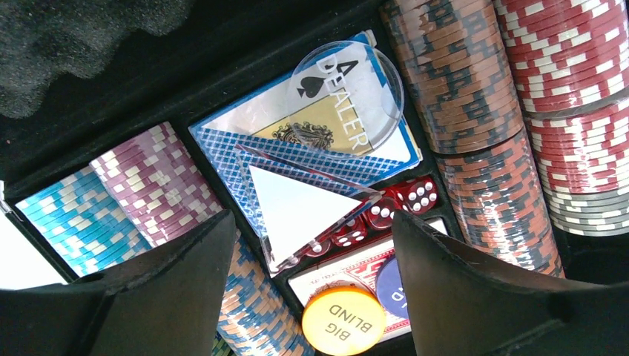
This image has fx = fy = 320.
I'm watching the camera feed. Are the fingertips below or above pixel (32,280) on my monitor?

In the image, the fingertips are above pixel (32,280).

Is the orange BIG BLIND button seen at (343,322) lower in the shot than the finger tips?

Yes.

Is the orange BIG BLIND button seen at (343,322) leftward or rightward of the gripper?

It's right for the orange BIG BLIND button seen at (343,322).

